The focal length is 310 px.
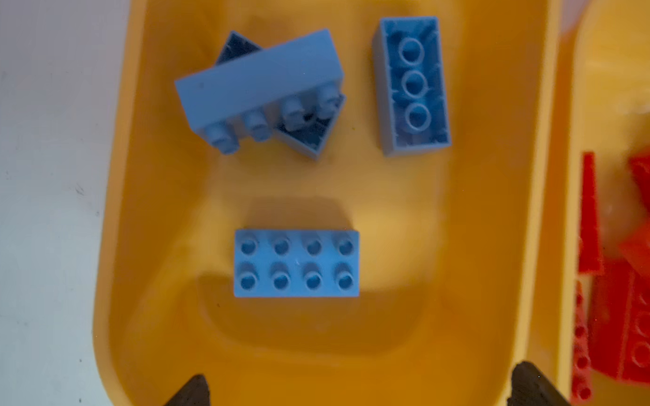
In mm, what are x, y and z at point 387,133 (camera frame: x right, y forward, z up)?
(34, 169, 34)

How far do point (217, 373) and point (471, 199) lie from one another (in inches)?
6.05

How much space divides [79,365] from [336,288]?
0.480 ft

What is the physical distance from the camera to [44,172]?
0.174 m

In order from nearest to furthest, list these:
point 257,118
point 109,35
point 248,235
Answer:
point 257,118
point 248,235
point 109,35

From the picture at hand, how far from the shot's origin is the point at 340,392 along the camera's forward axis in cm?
15.5

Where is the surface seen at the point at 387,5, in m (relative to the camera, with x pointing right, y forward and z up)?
(0.037, 0.189, 0.108)

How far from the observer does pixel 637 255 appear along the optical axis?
0.529ft

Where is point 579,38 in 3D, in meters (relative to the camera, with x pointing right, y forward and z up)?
(0.105, 0.128, 0.063)

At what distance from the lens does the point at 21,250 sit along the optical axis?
0.172m

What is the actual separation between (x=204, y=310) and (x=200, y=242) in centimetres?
3.5

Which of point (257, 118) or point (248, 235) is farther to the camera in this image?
point (248, 235)

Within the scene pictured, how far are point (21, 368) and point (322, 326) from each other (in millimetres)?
162

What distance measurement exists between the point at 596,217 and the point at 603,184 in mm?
41

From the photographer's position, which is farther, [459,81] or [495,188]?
[459,81]

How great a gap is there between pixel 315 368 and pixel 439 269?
8.8 cm

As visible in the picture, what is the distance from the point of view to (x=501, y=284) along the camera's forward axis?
0.133 m

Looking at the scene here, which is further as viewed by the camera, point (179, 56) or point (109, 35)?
point (109, 35)

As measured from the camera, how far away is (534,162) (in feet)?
0.410

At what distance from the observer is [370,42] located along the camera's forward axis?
0.188 meters

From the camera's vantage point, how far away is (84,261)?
0.174 meters

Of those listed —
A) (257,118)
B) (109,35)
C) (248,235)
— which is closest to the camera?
(257,118)

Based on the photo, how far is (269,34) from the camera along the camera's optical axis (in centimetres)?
18.3
